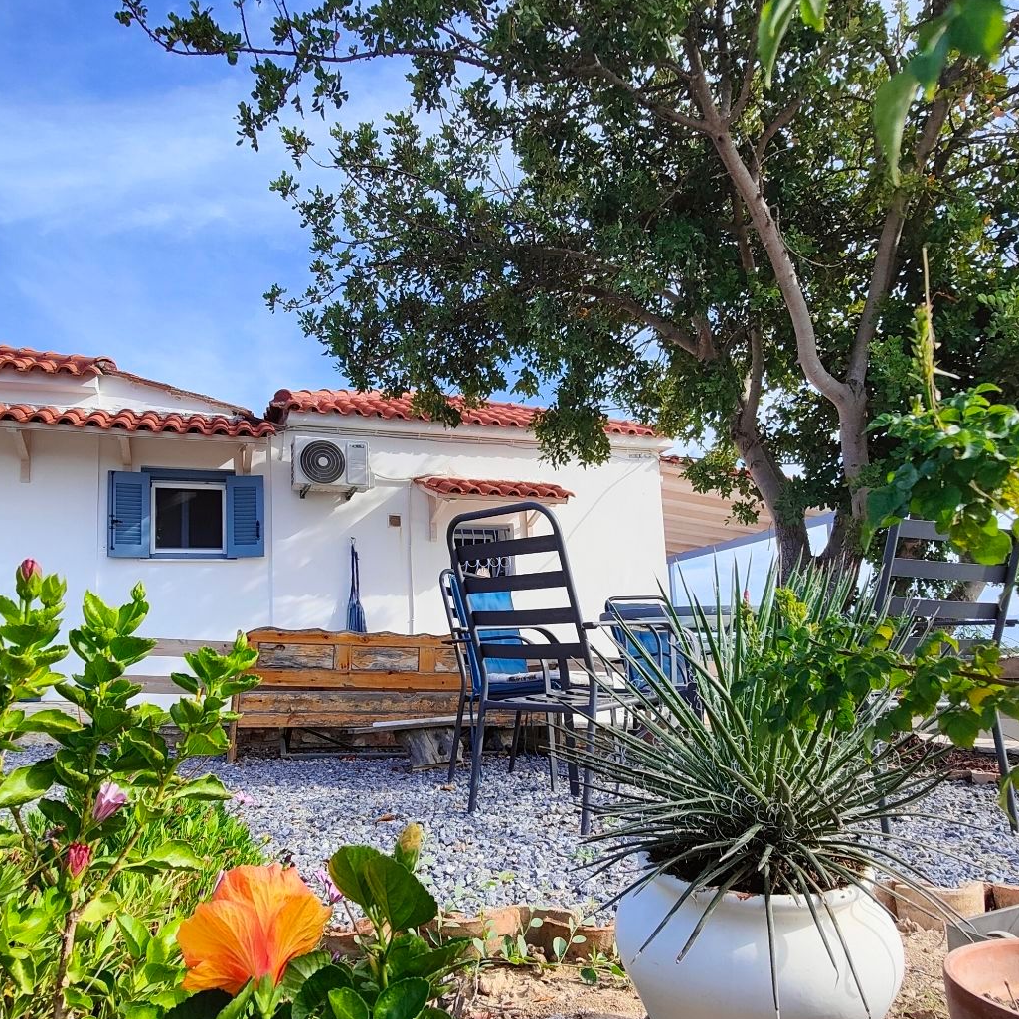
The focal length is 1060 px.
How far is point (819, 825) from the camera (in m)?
1.382
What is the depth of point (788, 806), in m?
1.366
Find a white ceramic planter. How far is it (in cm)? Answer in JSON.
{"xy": [741, 1001], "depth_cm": 126.5}
